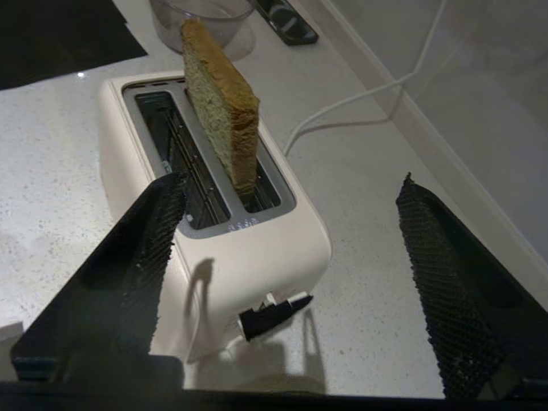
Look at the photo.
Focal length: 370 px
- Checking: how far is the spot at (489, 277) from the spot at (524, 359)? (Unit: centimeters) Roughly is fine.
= 2
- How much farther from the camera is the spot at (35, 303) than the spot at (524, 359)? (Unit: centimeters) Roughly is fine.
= 26
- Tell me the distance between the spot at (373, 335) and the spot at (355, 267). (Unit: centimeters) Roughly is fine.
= 8
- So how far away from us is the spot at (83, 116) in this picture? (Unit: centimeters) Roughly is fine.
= 46
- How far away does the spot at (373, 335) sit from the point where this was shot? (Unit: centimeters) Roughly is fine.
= 43
